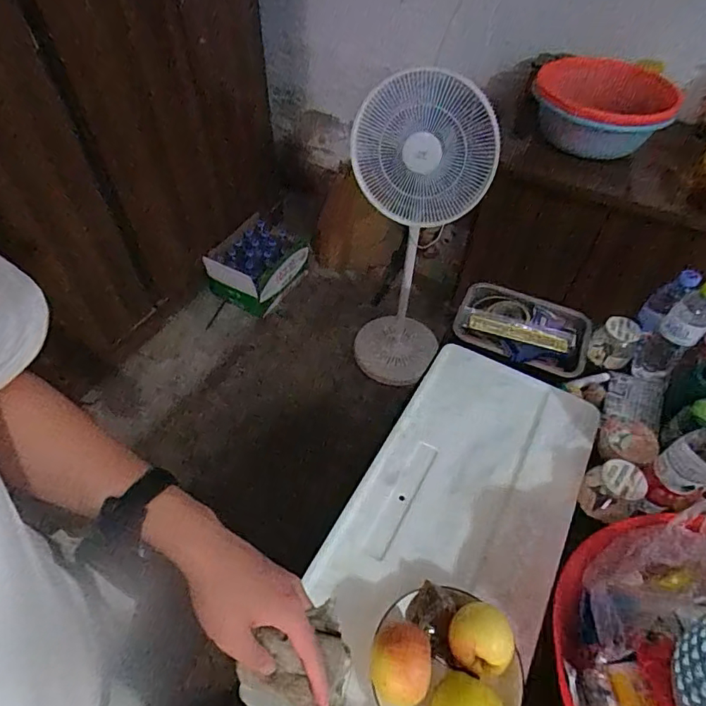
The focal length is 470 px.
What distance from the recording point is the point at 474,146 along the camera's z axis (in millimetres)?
1165

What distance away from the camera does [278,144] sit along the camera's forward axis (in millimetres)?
2374

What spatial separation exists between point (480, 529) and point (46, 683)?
0.545 m

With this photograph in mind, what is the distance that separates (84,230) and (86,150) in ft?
0.981

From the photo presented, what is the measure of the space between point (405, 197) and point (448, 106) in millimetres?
260

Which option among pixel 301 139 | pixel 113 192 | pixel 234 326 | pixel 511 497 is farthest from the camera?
pixel 301 139

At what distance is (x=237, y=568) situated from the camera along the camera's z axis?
0.398m

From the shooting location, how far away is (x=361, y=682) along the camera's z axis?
1.882ft

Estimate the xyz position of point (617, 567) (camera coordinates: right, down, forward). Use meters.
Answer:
(0.347, 0.281, 0.622)

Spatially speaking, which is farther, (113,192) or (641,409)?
(113,192)

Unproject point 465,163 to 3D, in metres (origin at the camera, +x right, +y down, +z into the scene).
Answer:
(0.277, -0.466, 1.169)

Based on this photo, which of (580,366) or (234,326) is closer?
(580,366)

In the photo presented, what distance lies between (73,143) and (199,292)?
0.747 meters

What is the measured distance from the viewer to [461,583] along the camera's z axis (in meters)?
0.645

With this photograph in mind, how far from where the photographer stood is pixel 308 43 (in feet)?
6.386

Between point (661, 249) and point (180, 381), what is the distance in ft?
5.395

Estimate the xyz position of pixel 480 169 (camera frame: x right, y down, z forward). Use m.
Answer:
(0.317, -0.457, 1.182)

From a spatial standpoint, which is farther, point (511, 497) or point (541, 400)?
point (541, 400)

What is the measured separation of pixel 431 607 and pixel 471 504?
0.171m

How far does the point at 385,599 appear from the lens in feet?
2.085

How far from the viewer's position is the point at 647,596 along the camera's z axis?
61.2cm

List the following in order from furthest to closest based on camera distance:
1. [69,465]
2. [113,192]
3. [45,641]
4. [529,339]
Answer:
1. [113,192]
2. [529,339]
3. [69,465]
4. [45,641]

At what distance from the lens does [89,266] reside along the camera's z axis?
1688 millimetres
